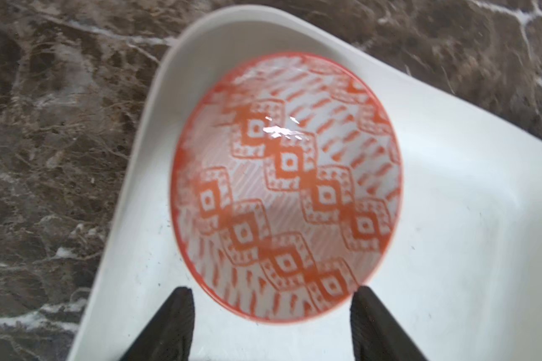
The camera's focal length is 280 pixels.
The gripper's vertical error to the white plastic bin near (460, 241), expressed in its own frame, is 108 mm down.
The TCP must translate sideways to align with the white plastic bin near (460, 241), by 180 mm right.
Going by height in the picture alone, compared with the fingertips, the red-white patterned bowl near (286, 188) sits higher.
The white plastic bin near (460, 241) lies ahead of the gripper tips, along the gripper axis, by 135 mm.
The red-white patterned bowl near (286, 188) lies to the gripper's right.
